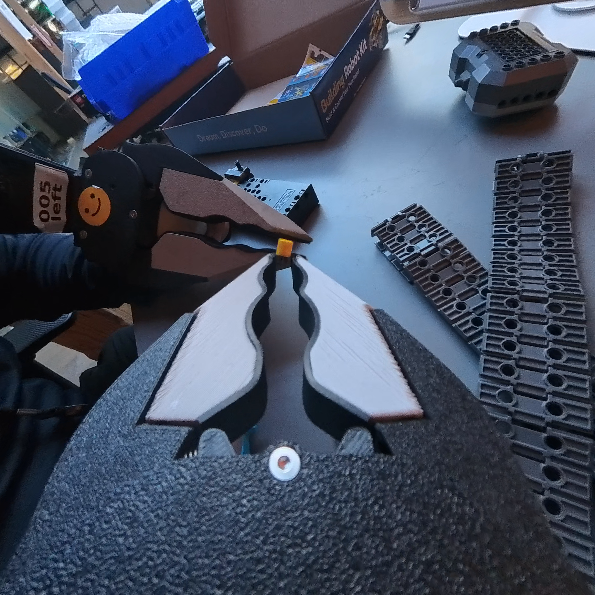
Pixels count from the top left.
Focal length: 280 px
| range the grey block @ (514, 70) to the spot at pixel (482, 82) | 1.9 centimetres. |
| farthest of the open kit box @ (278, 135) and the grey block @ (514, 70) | The open kit box. |
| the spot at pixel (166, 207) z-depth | 18.7 centimetres. |
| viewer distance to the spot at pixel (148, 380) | 7.1 centimetres. |
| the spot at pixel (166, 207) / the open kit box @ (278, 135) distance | 24.5 centimetres. |
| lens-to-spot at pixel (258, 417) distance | 7.5 centimetres. |
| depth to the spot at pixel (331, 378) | 7.4 centimetres. |
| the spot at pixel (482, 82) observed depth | 21.6 centimetres. |
